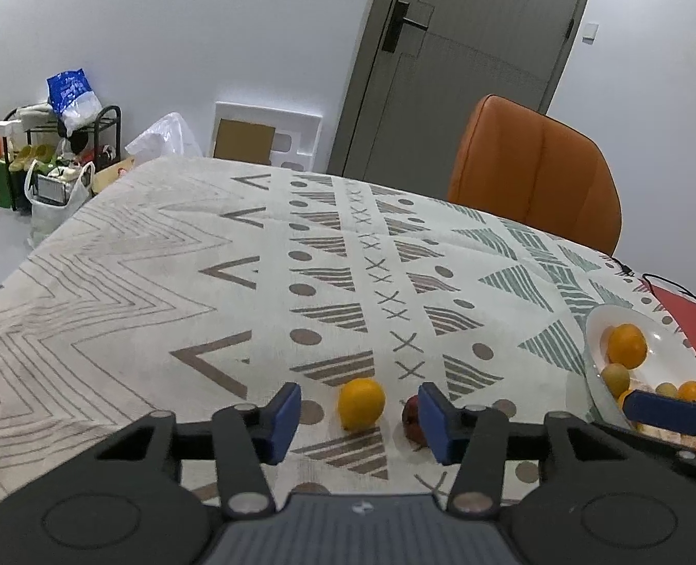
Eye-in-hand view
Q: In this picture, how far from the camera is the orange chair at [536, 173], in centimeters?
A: 72.6
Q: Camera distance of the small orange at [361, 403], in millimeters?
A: 181
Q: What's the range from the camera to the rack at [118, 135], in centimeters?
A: 141.2
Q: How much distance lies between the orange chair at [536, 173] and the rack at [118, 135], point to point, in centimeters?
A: 164.9
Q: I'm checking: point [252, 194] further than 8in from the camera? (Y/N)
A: Y
